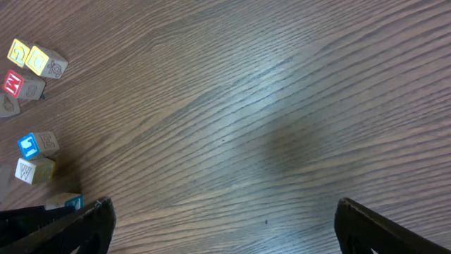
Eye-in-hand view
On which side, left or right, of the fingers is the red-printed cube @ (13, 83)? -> left
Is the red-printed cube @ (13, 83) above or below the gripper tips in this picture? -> In the picture, the red-printed cube @ (13, 83) is above the gripper tips.
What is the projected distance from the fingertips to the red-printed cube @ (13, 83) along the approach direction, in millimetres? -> The red-printed cube @ (13, 83) is 229mm ahead.
